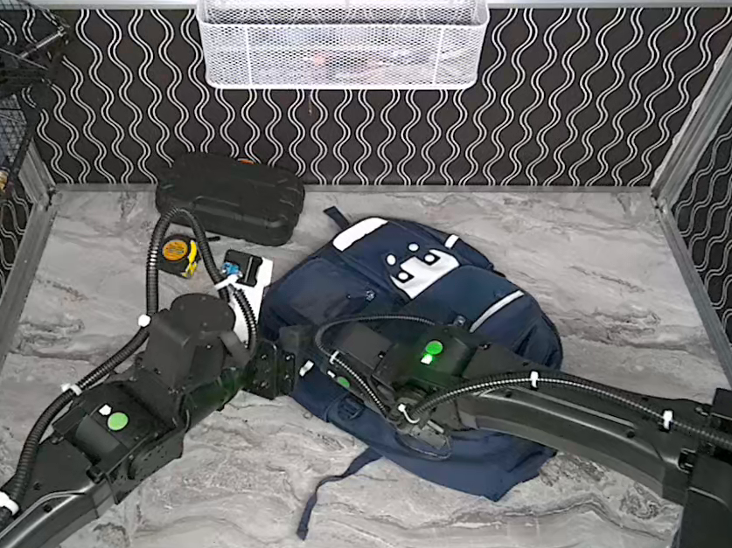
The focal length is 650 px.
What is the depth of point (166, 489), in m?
0.877
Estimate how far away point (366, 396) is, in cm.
64.6
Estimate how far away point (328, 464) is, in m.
0.900
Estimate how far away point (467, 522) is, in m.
0.853
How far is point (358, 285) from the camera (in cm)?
97.4
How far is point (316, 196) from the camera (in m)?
1.219
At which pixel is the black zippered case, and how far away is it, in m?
(261, 201), 1.126 m
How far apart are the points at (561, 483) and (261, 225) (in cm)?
59.6
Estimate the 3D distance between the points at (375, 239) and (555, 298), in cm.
31.8
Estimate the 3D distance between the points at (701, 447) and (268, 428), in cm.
58.7
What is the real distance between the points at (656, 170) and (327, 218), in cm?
63.1
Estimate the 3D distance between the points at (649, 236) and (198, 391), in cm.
93.3
